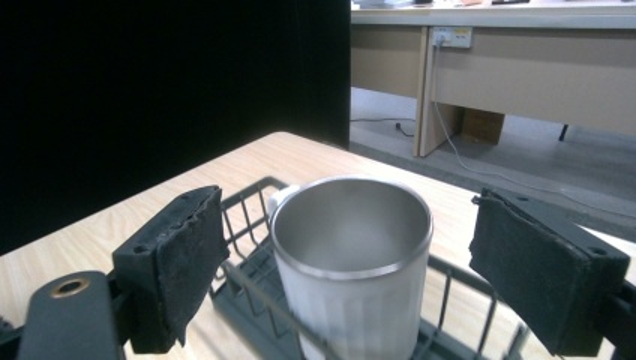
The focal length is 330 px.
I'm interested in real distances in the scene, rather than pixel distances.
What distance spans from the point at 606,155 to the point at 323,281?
7.269 ft

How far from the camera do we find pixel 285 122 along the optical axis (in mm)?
1306

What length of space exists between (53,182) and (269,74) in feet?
2.315

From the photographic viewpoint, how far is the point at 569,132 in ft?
6.478

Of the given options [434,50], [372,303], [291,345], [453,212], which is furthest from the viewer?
[434,50]

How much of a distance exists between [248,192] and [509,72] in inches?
57.25

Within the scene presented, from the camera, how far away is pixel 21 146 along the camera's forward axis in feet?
2.253

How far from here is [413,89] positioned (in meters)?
1.669

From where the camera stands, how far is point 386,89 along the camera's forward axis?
178.4 cm

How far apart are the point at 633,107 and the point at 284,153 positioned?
135.5 centimetres

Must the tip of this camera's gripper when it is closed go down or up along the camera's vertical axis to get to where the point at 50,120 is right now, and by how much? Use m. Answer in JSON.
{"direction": "up", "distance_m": 0.136}

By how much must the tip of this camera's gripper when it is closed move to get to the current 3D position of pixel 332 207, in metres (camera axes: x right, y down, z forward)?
(0.001, 0.012, 0.103)

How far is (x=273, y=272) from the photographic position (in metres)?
0.305

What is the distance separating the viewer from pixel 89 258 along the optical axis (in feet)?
1.274

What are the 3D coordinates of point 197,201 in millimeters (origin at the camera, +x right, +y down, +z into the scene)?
(-31, 6, 85)

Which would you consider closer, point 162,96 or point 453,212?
point 453,212

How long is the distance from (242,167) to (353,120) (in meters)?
1.925

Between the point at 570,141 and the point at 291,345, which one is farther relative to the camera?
the point at 570,141

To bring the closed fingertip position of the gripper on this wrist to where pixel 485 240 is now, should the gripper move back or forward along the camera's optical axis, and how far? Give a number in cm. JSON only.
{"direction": "back", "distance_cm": 2.1}

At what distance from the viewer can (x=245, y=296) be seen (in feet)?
0.972

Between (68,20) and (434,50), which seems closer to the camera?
(68,20)

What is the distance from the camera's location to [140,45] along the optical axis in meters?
0.790

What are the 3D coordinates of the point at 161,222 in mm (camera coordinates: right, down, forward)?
(-35, 10, 74)

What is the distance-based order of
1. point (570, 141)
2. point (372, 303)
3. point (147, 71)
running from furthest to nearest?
point (570, 141), point (147, 71), point (372, 303)

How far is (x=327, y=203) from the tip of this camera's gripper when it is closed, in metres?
0.102

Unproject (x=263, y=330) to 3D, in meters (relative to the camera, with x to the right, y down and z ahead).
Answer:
(-0.045, 0.125, 0.270)

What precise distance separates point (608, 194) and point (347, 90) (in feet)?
4.145
